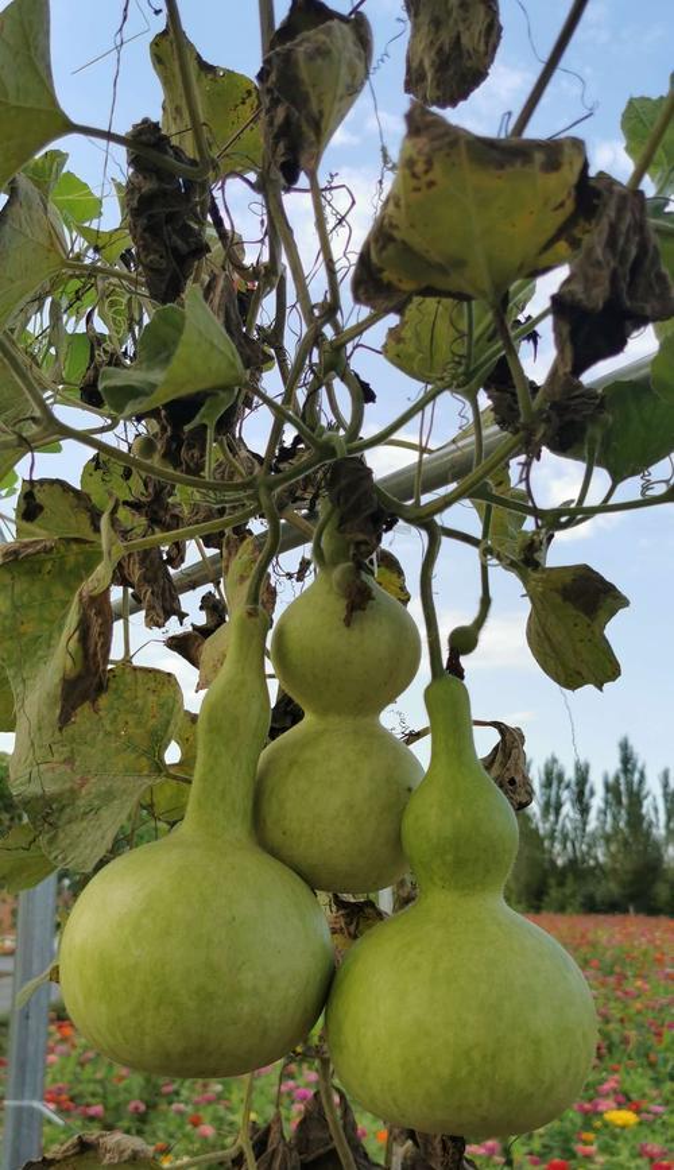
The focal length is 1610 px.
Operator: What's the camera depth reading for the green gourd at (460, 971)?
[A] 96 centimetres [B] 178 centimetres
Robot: [A]
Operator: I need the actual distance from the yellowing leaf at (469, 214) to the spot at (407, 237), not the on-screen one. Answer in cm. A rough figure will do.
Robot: 4 centimetres
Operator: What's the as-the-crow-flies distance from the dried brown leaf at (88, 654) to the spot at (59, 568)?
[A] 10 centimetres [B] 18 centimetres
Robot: [B]
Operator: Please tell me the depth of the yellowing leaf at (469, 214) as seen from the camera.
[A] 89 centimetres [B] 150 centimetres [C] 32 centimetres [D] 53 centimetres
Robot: [A]
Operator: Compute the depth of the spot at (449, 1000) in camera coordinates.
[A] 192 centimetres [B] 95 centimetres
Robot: [B]
